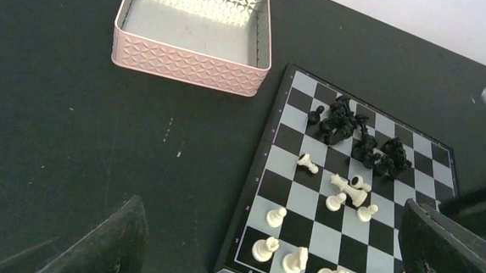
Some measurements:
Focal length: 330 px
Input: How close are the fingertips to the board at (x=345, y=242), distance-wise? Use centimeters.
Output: 26.2 centimeters.
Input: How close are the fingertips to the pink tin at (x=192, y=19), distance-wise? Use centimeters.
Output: 39.6 centimeters.
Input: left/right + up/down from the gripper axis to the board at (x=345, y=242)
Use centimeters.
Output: Right by 6.9 centimeters / down by 19.2 centimeters.
